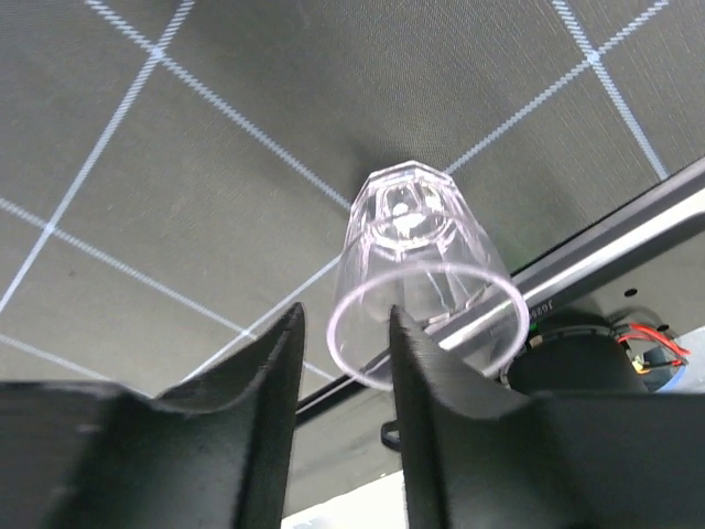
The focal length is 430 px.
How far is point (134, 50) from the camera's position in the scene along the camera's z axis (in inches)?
5.81

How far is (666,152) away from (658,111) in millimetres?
21

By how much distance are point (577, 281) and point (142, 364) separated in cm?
25.7

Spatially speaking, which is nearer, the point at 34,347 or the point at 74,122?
the point at 74,122

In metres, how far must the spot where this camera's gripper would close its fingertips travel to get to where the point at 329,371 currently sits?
0.14

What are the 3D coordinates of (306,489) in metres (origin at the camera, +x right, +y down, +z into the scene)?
(-0.043, 0.206, 0.391)

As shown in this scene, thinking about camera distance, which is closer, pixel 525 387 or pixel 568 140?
pixel 568 140

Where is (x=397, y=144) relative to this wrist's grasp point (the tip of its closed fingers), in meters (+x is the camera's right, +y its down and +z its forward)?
(0.020, -0.065, 0.022)

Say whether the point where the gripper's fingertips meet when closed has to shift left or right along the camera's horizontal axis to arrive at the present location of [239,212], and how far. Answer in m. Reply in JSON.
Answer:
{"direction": "left", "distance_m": 0.048}

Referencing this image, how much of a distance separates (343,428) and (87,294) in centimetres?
19.2

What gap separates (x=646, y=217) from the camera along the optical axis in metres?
0.20

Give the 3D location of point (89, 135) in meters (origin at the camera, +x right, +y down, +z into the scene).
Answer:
(-0.104, -0.051, 0.168)

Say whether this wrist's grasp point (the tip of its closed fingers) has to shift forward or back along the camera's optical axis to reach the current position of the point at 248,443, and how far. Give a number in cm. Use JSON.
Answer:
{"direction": "back", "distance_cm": 7.7}

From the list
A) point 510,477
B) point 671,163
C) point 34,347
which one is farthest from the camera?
point 34,347

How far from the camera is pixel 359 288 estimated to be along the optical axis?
0.423 feet

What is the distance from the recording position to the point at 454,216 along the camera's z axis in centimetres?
15.4

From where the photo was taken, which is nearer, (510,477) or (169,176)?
(510,477)

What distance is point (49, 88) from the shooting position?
15.6 cm

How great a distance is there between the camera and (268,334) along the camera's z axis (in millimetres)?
118

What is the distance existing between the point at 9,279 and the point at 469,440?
25.5cm

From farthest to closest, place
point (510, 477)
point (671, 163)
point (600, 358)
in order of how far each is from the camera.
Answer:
point (600, 358), point (671, 163), point (510, 477)

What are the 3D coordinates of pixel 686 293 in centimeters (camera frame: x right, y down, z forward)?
(16.7, 1.5, 21.4)

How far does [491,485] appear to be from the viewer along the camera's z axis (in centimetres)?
5.4

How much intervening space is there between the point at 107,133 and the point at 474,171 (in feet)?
0.49

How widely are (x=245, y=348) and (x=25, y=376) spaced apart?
0.26 meters

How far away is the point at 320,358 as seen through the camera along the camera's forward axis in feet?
0.88

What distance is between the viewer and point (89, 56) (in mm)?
149
